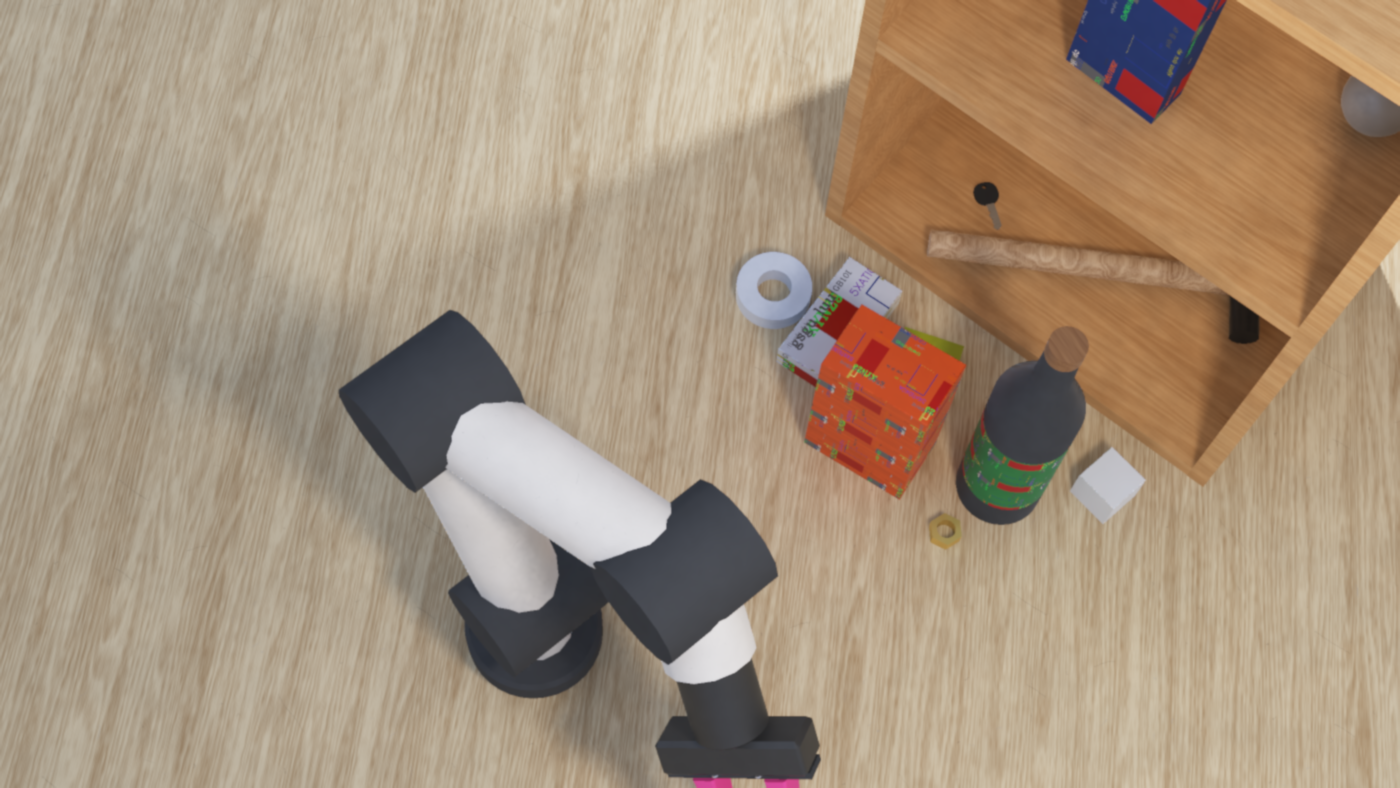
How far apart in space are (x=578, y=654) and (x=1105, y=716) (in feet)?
1.47

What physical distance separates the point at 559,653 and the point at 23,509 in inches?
19.29

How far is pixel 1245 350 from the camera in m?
1.73

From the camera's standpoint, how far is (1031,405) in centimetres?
147.7

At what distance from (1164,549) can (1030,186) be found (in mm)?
365

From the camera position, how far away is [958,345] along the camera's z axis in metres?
1.73

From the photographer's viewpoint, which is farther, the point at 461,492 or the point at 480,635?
the point at 480,635

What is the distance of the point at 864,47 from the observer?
59.83 inches

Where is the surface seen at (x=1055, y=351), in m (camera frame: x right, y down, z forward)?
(0.263, -0.031, 1.410)

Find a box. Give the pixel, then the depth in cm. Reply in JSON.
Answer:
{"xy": [835, 317], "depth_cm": 171.6}

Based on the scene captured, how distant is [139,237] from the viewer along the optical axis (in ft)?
5.77

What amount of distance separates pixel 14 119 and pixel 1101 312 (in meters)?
1.03

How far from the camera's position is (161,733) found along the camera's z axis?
1582 mm

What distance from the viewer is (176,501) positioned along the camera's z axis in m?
1.66

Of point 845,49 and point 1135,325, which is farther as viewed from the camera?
point 845,49

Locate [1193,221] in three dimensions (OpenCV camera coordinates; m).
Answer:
(0.374, -0.131, 1.443)

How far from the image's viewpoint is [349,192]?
1784 millimetres

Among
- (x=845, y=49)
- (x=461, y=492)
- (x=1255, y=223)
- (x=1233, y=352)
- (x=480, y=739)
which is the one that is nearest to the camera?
(x=461, y=492)
